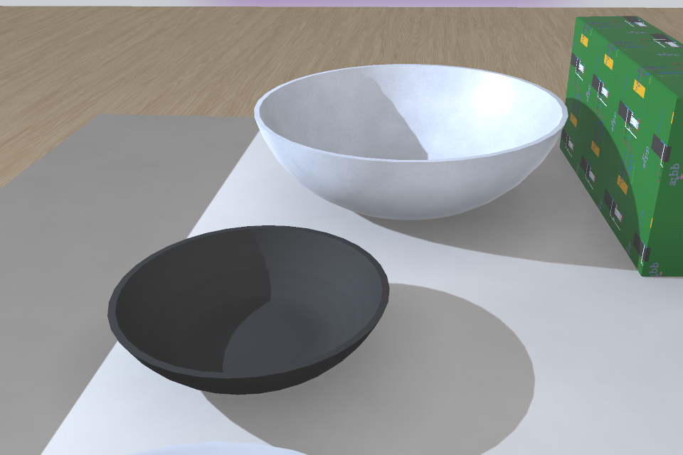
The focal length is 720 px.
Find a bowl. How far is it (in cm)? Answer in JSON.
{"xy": [410, 130], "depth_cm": 49.4}
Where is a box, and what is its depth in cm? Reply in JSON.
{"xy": [629, 134], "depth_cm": 36.5}
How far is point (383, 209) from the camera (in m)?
0.376
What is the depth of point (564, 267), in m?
0.360
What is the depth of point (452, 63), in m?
3.372
